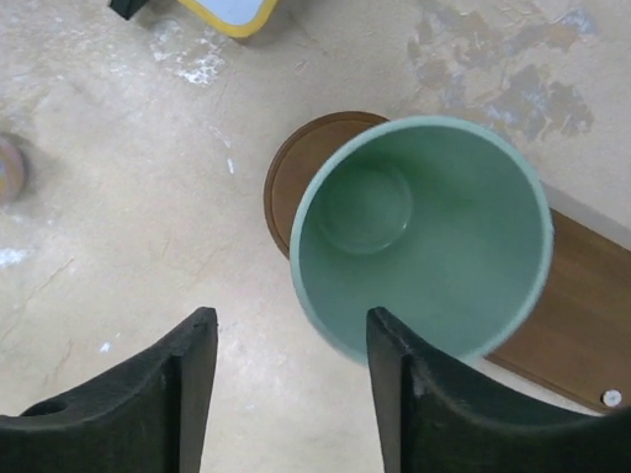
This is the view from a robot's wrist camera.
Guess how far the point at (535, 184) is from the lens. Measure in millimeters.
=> 160
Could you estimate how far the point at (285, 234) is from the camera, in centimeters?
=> 28.8
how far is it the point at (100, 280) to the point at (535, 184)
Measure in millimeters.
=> 267
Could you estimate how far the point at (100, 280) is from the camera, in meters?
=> 0.313
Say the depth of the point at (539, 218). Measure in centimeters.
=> 16.4
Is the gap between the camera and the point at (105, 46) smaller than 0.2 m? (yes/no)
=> no
